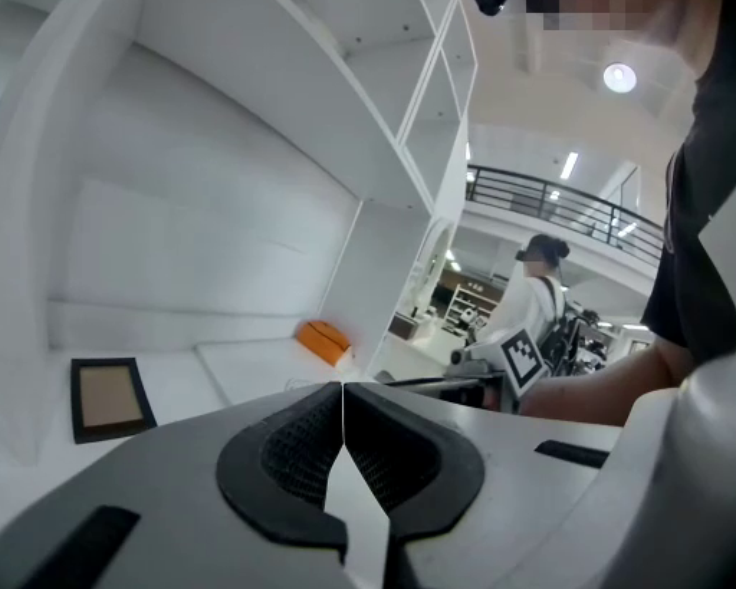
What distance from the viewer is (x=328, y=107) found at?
24.6 centimetres

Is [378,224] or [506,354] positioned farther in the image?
[378,224]

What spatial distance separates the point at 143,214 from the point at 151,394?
28.9cm

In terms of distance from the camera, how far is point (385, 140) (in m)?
0.297

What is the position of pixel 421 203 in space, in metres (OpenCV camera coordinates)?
(0.139, -0.226, 0.517)

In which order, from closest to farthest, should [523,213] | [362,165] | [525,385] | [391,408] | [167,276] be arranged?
[391,408] → [525,385] → [167,276] → [362,165] → [523,213]

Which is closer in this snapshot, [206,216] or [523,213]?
[206,216]

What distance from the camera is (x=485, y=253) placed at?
12.454ft

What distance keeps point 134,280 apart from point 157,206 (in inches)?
5.38

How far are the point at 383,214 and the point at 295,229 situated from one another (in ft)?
0.900

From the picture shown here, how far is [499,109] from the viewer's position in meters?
3.148

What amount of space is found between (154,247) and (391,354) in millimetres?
1133

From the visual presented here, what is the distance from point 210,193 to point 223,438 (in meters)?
0.419

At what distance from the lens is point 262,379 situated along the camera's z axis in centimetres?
39.5

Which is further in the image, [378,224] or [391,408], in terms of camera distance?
[378,224]

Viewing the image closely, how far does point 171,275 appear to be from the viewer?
30.2cm

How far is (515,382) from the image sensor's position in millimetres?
200

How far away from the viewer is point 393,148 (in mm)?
317

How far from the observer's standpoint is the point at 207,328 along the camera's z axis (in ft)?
1.283

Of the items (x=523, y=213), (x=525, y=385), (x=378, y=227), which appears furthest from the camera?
(x=523, y=213)

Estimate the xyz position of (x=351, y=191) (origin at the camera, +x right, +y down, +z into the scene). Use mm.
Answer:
(-45, -315, 622)

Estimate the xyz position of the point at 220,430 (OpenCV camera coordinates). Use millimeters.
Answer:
(-48, 48, 58)

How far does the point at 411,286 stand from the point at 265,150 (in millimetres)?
1170
